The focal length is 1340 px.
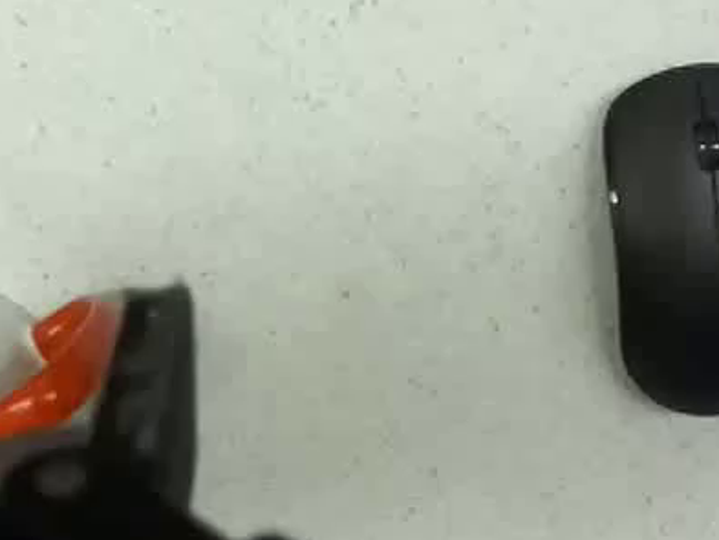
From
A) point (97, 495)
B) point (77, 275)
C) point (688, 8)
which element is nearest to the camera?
point (97, 495)

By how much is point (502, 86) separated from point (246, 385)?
0.135 metres

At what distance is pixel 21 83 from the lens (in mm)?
435

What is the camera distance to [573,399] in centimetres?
46.7

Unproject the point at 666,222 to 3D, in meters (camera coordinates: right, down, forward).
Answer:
(0.095, -0.015, 0.422)

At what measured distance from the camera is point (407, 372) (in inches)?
18.30

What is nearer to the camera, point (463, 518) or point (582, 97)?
point (582, 97)

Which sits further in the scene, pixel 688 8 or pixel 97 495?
pixel 688 8

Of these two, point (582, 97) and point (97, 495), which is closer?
point (97, 495)

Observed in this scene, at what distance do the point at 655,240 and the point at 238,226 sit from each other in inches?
5.31

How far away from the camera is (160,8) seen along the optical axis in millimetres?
427

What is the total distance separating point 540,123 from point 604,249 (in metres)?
0.048

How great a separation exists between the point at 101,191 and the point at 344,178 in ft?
0.268

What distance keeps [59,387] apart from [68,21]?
0.124 metres

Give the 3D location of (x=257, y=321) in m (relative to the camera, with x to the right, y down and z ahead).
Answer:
(-0.035, 0.017, 0.459)

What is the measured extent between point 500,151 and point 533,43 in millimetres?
37

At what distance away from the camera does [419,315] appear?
45.8 cm

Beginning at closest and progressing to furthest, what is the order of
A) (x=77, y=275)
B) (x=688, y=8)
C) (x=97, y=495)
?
1. (x=97, y=495)
2. (x=688, y=8)
3. (x=77, y=275)

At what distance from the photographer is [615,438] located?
472 mm

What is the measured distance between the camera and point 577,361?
0.463 metres

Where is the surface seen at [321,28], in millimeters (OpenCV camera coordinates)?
(-13, -78, 429)

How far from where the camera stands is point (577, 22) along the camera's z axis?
428 millimetres

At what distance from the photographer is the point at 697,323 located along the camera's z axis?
43.1 cm
